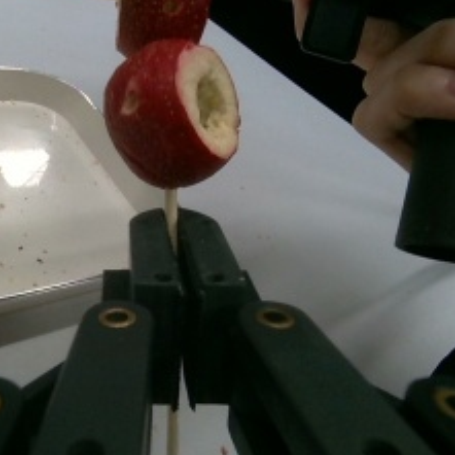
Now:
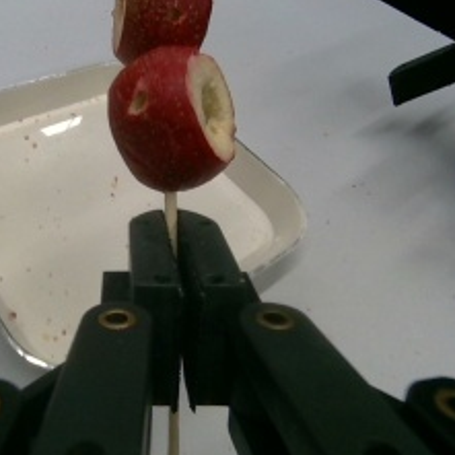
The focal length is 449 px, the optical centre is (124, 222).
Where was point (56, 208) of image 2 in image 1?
out of view
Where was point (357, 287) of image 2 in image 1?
hidden
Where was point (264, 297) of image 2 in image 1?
hidden
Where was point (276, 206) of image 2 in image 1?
hidden
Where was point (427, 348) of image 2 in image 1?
hidden
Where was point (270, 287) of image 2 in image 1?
hidden
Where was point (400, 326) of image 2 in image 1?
hidden
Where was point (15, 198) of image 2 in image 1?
out of view
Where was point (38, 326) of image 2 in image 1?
out of view
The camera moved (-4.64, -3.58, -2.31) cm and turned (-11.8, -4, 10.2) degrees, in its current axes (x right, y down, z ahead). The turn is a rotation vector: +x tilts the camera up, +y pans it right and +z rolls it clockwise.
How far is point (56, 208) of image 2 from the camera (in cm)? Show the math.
Same point in image 1: out of view, so can't triangulate
Estimated depth ≈ 20.8 cm
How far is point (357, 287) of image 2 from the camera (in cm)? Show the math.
Same point in image 1: hidden, so can't triangulate
Estimated depth ≈ 21.2 cm
